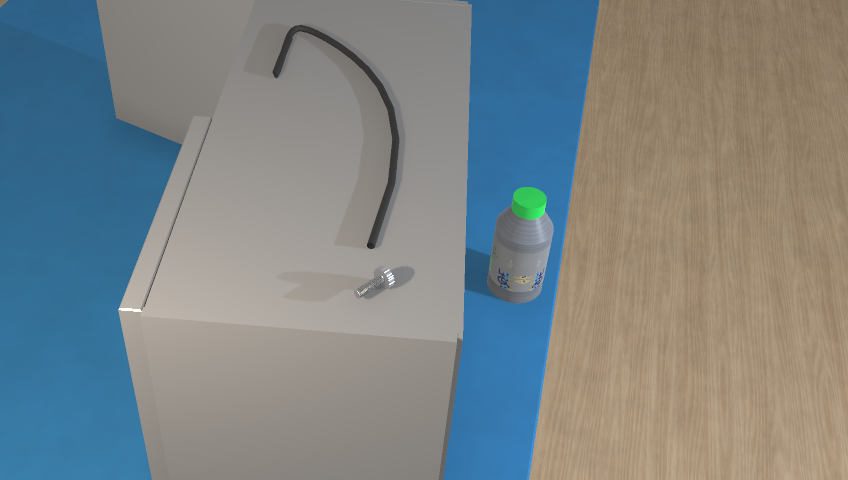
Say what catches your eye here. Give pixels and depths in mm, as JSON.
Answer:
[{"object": "bottle", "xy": [520, 247], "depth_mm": 890}]

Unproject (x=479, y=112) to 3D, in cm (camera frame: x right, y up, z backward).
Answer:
(6.5, 15.0, -116.8)

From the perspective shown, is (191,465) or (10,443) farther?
(10,443)

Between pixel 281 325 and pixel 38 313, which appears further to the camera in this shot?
pixel 38 313

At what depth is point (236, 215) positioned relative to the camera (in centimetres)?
66.1

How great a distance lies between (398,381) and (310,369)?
55 millimetres

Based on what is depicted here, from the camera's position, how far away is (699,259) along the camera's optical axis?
2.254 metres

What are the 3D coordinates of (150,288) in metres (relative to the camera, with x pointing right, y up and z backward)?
(-0.168, -0.030, -0.608)

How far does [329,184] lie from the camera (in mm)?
692

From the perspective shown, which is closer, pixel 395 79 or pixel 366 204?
pixel 366 204

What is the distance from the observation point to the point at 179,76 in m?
1.016

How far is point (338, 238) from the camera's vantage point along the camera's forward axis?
0.651 meters

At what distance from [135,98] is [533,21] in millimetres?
549

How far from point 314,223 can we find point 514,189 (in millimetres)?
440

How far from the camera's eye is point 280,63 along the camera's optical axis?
79.3 cm

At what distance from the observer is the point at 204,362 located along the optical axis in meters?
0.613

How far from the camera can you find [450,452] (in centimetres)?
80.5

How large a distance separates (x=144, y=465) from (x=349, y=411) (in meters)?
0.229
